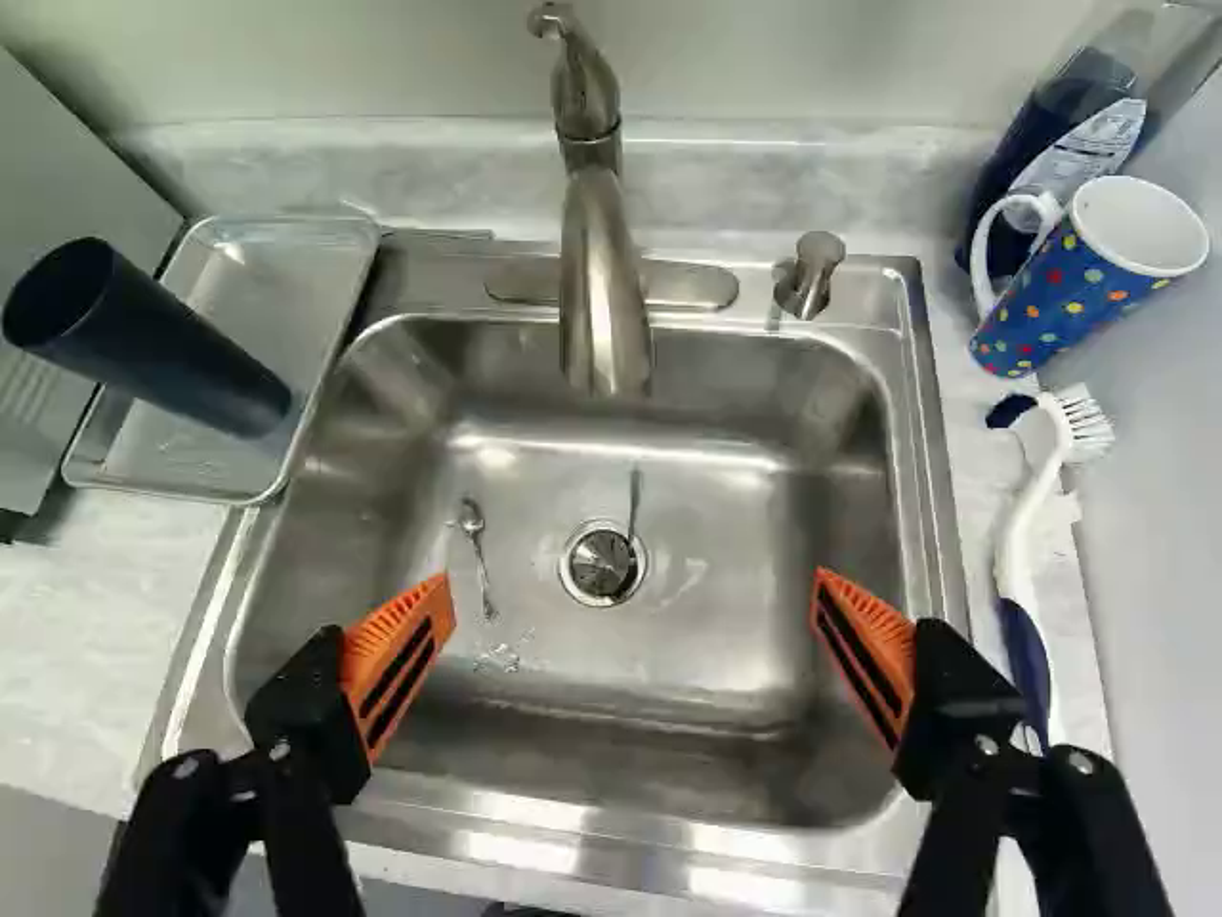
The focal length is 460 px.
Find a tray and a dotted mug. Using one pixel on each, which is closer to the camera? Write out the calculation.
Tray: at (277, 281), depth ≈ 50.0 cm
Dotted mug: at (1127, 237), depth ≈ 28.5 cm
Comparison: 28.5 < 50.0
Closer: dotted mug
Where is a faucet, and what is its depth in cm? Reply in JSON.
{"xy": [604, 319], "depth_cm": 22.4}
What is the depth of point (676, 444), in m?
0.614
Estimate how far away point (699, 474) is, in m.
0.611
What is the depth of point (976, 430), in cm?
38.9
